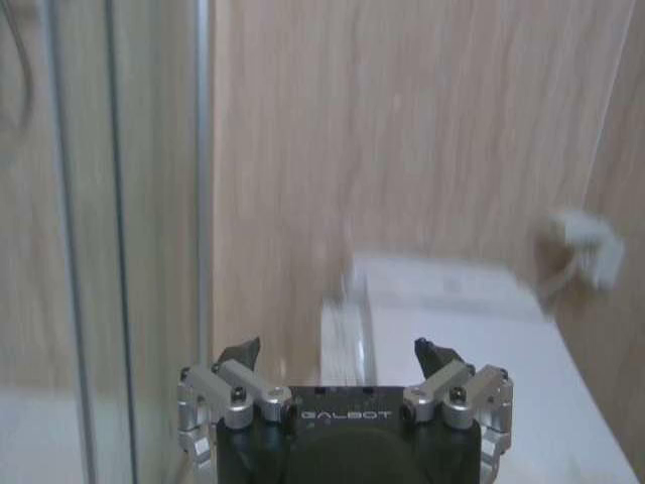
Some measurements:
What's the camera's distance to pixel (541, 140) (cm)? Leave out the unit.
90.3
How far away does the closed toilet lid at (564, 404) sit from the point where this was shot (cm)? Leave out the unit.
53.4
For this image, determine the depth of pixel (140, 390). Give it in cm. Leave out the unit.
59.5
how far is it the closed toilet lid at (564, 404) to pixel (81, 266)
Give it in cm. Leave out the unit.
78.2
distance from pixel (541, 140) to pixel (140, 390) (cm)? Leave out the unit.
107.4
